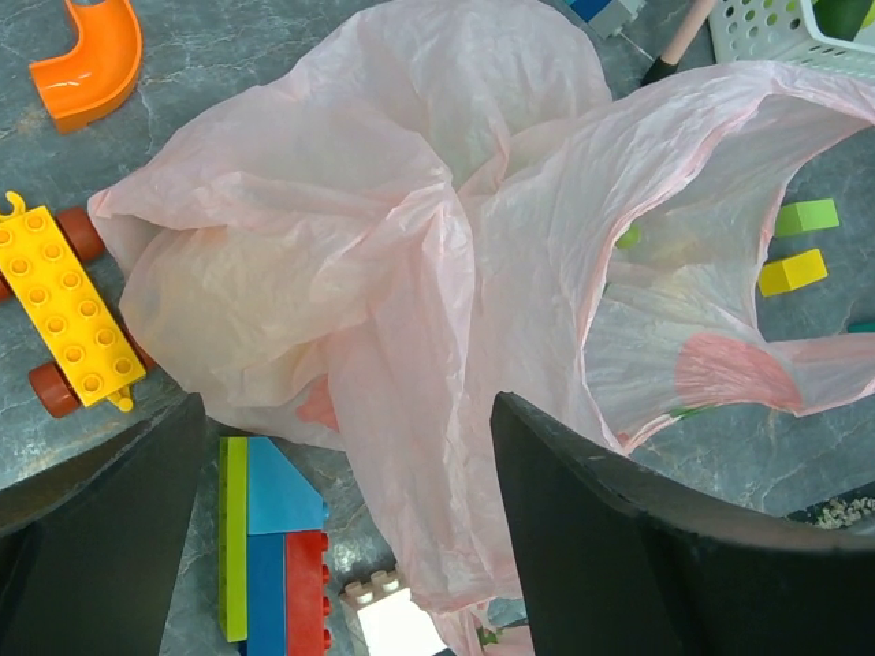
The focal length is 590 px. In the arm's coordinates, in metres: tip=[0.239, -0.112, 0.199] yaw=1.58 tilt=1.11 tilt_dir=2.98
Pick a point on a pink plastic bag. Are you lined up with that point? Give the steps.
Pink plastic bag: at (341, 274)
Going straight down, the gripper lands at: (247, 428)
Offset right in the picture ~ 0.018 m
Offset up in the picture ~ 0.053 m
Picture right, in the arm's axes = (cos(yaw), sin(yaw)) = (cos(1.58), sin(1.58)) = (-0.009, 1.000)
Picture up, in the arm's axes = (-sin(yaw), cos(yaw)) = (-1.000, -0.009)
Move = offset right * picture right + offset up * picture up = 0.018 * (-0.009, 1.000) + 0.053 * (-1.000, -0.009) = (-0.053, 0.018) m
Goal = tip + move = (0.239, -0.112) + (-0.053, 0.018) = (0.186, -0.094) m
Distance to move = sqrt((-0.053)**2 + 0.018**2) = 0.056 m
Lined up (within 0.02 m)? 0.056 >= 0.02, so no
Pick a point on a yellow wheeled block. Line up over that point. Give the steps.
Yellow wheeled block: at (60, 301)
Going straight down, the gripper lands at: (247, 428)
Offset right in the picture ~ -0.089 m
Offset up in the picture ~ 0.058 m
Picture right, in the arm's axes = (cos(yaw), sin(yaw)) = (cos(1.58), sin(1.58)) = (-0.009, 1.000)
Picture up, in the arm's axes = (-sin(yaw), cos(yaw)) = (-1.000, -0.009)
Move = offset right * picture right + offset up * picture up = -0.089 * (-0.009, 1.000) + 0.058 * (-1.000, -0.009) = (-0.057, -0.090) m
Goal = tip + move = (0.239, -0.112) + (-0.057, -0.090) = (0.182, -0.202) m
Distance to move = sqrt((-0.057)**2 + (-0.090)**2) = 0.107 m
Lined up to begin with (within 0.02 m)? 0.107 >= 0.02, so no
